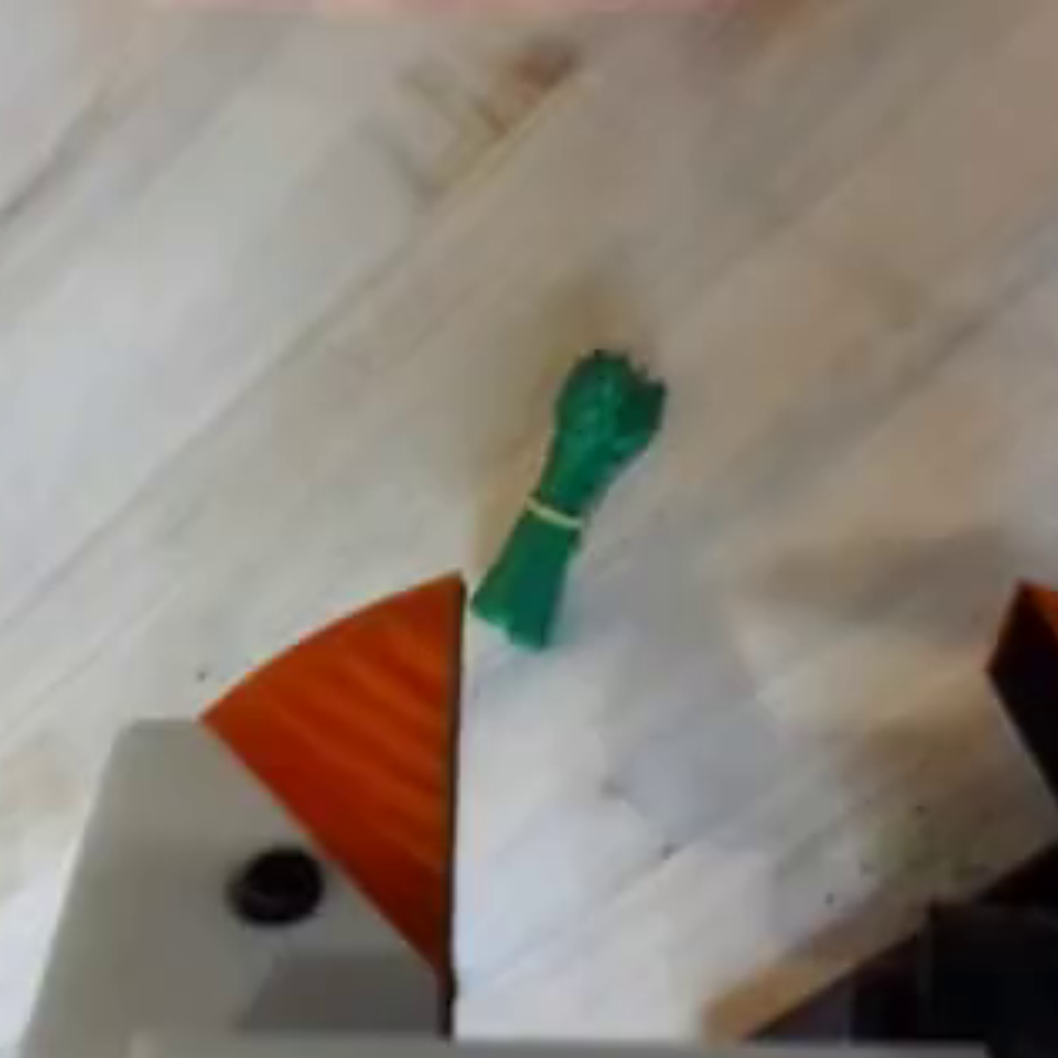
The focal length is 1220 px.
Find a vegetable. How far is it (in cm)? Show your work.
Pixel: (559, 505)
Endpoints: (499, 627), (631, 363)
Span in pixels = sqrt((631 - 499)^2 + (627 - 363)^2) = 295 px
Real span: about 9.5 cm
Depth = focal length * real span / span in pixels = 1220 * 9.5 / 295 = 39.3 cm
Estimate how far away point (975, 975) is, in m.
0.266
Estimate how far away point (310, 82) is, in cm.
46.8
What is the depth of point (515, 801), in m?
0.415
